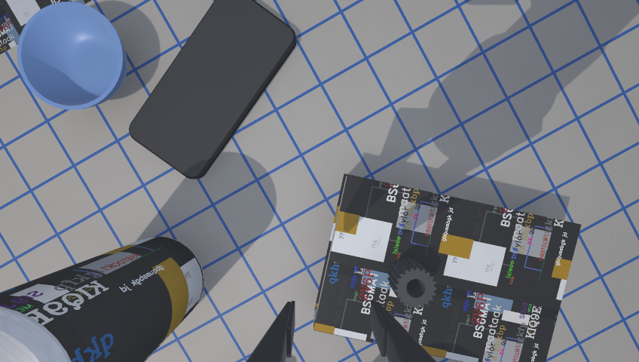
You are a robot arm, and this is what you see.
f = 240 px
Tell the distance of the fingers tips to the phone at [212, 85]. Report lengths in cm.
Around 18.1 cm.
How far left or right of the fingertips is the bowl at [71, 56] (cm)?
Left by 20.4 cm.
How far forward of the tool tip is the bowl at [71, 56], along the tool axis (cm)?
Around 8.3 cm.
